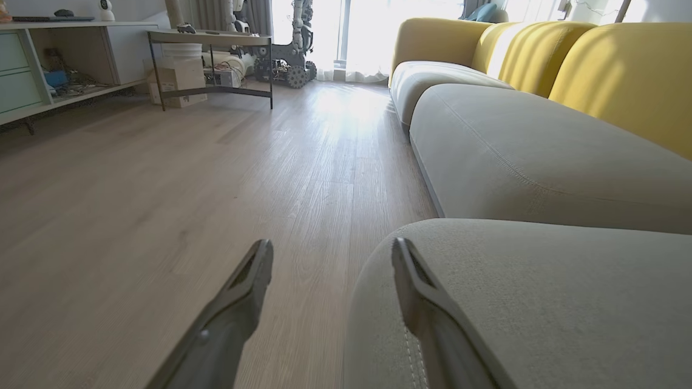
Q1. in the picture how much farther away the point at x=175, y=219 is than the point at x=246, y=375
Round it. Write numbers in words.
A1. Forty-one centimetres

Q2. Is the gap between the camera and the point at x=597, y=320 smaller than 61 centimetres? True or false?
A2. True

Q3. Is the point at x=200, y=120 less than 400 centimetres out from the lens? True or false?
A3. True

